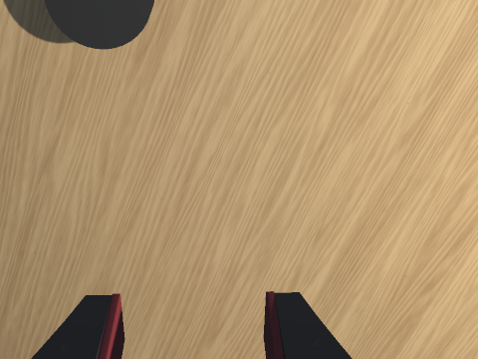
Is the surface at (5, 9) further away from the camera than the surface at (458, 146)?
no
Which is closer to the camera if you compare the surface at (211, 59) and the surface at (160, 229)?
the surface at (211, 59)
what's the real distance the surface at (160, 229) to the surface at (211, 59)
Round it.
12 cm
distance camera the surface at (442, 1)
Round it.
31 cm
What is the depth value of the surface at (266, 180)? Round it.
35 cm
Estimate the real-world distance between the surface at (458, 146) and the surface at (266, 180). Round it.
12 cm
